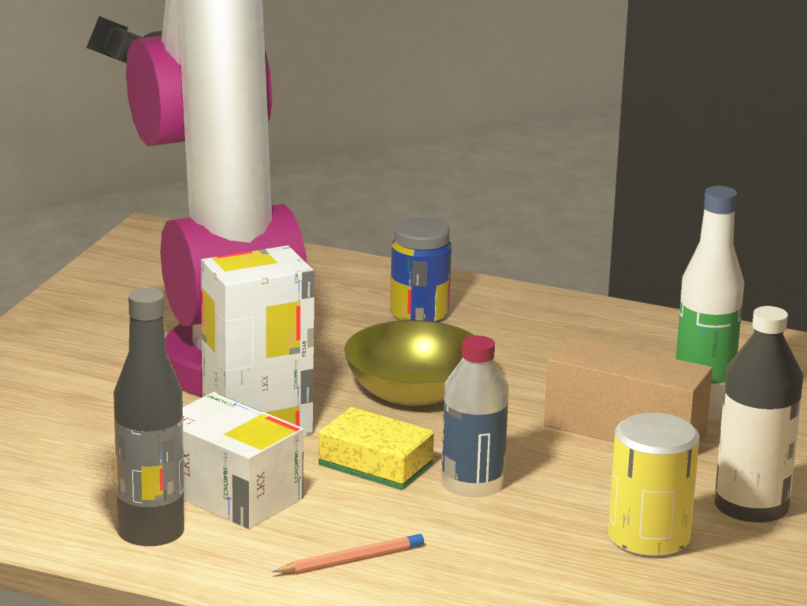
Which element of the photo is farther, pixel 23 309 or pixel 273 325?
pixel 23 309

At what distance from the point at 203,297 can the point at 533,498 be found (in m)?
0.36

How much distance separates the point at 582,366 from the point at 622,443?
219 mm

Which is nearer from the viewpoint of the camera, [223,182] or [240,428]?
[240,428]

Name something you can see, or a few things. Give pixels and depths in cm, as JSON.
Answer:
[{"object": "box", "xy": [240, 460], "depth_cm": 214.7}]

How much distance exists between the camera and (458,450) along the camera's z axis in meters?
2.22

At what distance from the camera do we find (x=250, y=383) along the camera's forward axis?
228.3 centimetres

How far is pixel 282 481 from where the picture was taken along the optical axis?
2190mm

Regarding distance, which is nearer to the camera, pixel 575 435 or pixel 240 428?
pixel 240 428

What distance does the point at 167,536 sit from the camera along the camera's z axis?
84.29 inches

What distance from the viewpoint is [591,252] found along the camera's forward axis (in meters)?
4.91

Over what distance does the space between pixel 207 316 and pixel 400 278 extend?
319 millimetres

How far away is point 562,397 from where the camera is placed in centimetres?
234.4

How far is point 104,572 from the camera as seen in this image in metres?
2.10

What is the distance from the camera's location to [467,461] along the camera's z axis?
2.22m

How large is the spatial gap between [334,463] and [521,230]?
2.77m

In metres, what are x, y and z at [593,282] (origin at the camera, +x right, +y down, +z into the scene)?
(0.376, -0.041, 4.777)

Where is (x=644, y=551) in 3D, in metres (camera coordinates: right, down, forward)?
(0.213, 0.220, 2.140)
